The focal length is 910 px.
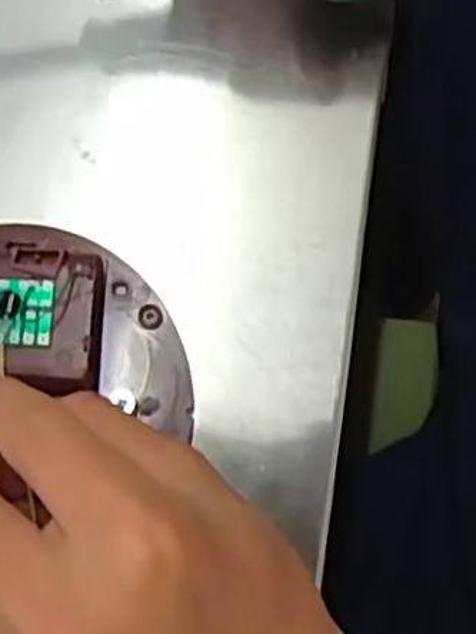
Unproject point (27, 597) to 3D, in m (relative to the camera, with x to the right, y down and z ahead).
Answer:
(-0.049, 0.064, 0.220)

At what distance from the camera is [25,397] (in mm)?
250

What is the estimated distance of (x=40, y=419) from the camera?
0.24 metres

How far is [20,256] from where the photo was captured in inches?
11.82

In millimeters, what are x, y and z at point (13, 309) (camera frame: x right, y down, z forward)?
(-72, -3, 291)

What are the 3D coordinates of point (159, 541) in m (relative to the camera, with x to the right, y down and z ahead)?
(-0.018, 0.050, 0.217)

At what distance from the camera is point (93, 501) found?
0.725ft

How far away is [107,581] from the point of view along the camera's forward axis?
0.701 ft

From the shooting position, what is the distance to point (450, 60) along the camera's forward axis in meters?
0.49

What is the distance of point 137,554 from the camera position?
21.5 centimetres

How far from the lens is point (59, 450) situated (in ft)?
0.76

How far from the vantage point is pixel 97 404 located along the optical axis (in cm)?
27.8
